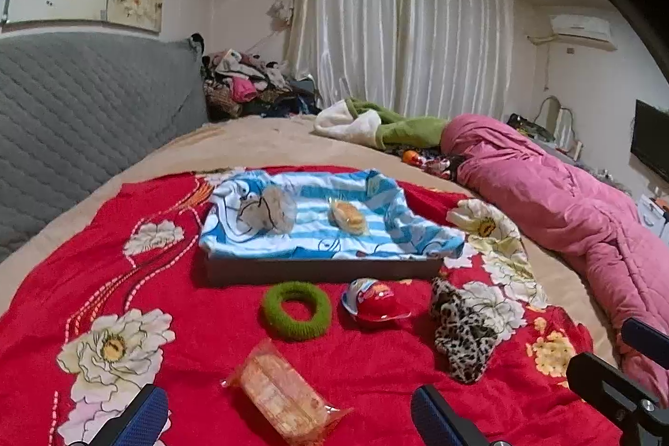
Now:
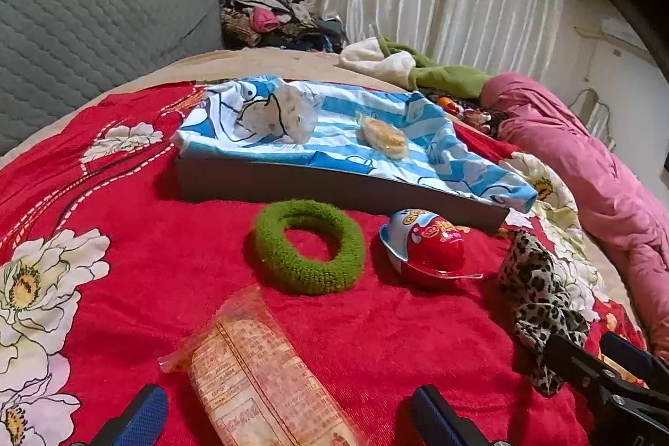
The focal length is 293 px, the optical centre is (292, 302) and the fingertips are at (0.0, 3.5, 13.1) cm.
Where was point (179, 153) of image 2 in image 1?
[207, 256]
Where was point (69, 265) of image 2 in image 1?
[146, 333]
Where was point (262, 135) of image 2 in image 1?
[258, 229]
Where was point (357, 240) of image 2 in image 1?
[325, 305]
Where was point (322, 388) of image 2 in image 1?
[308, 385]
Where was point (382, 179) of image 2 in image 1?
[342, 260]
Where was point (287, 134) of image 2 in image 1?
[276, 227]
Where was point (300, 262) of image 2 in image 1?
[292, 323]
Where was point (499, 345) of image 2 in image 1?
[423, 356]
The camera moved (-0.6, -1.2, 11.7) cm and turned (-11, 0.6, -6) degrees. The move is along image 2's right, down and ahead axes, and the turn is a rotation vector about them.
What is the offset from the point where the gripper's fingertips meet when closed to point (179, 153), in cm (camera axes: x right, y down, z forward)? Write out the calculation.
In image 1: (207, 256)
Lens distortion: too large to triangulate
Depth by eye ≈ 18.1 cm
Right of the camera ≈ -8.2 cm
Down from the camera ≈ -10.8 cm
Offset = (right, down, depth) - fingertips = (-8.2, -10.8, 18.1) - (0.0, 3.5, 13.1) = (-8.2, -14.3, 5.0) cm
Is that point where the fingertips would close? no
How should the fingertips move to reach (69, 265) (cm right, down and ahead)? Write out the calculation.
In image 1: (146, 333)
Lens distortion: too large to triangulate
Depth by eye ≈ 14.3 cm
Right of the camera ≈ -14.0 cm
Down from the camera ≈ -2.3 cm
Offset = (right, down, depth) - fingertips = (-14.0, -2.3, 14.3) - (0.0, 3.5, 13.1) = (-14.0, -5.8, 1.2) cm
Is that point where the fingertips would close? no
